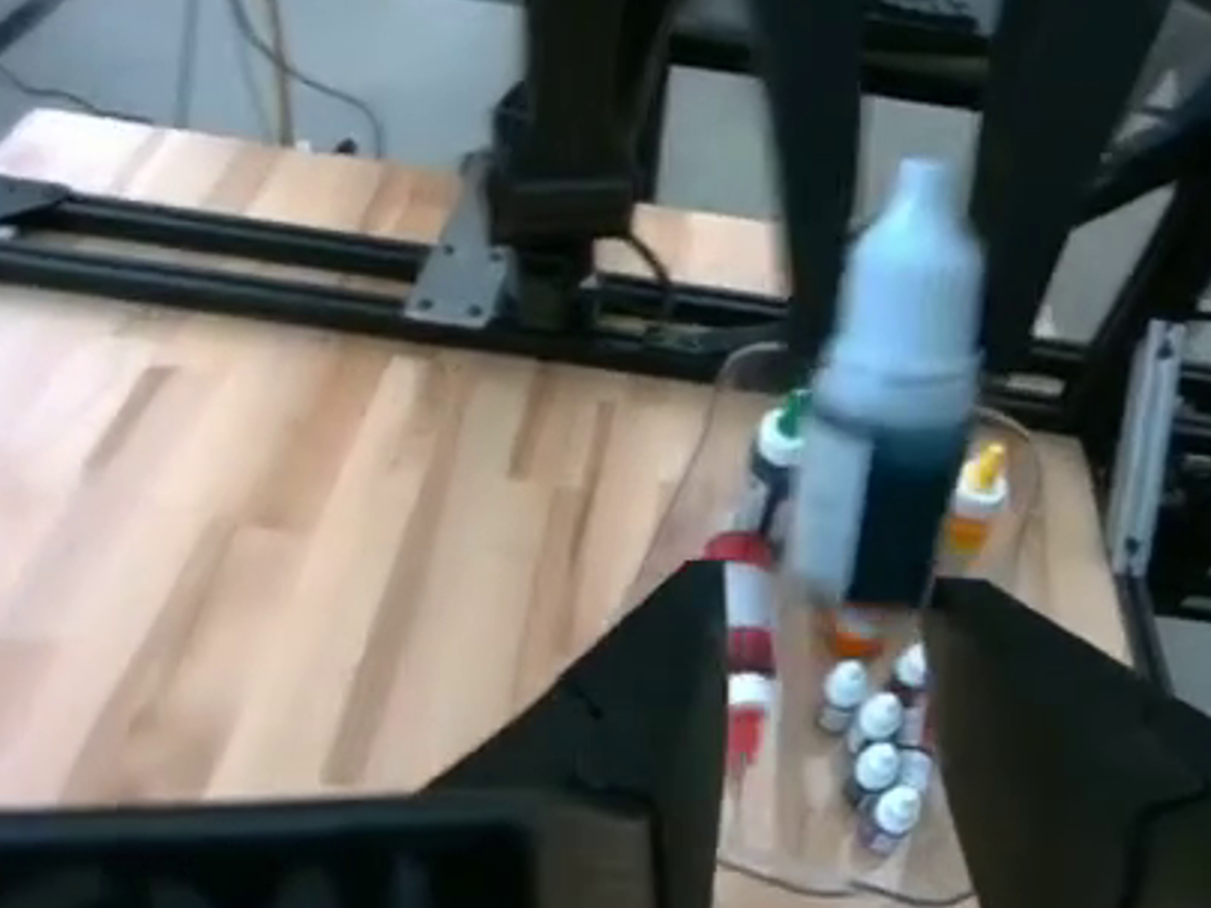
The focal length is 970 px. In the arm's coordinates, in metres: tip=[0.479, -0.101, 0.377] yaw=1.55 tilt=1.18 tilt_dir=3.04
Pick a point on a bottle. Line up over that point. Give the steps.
Bottle: at (897, 379)
Going straight down, the gripper lands at: (838, 607)
Offset right in the picture ≈ 0.000 m
Offset up in the picture ≈ 0.006 m
Picture right, in the arm's axes = (cos(yaw), sin(yaw)) = (cos(1.55), sin(1.55)) = (0.021, 1.000)
Picture up, in the arm's axes = (-sin(yaw), cos(yaw)) = (-1.000, 0.021)
Move = offset right × picture right + offset up × picture up = 0.000 × (0.021, 1.000) + 0.006 × (-1.000, 0.021) = (-0.006, 0.000) m
Target = tip + move = (0.479, -0.101) + (-0.006, 0.000) = (0.473, -0.101) m
Distance to move = √((-0.006)² + 0.000²) = 0.006 m
Lined up already (within 0.02 m)? 0.006 < 0.02, so yes
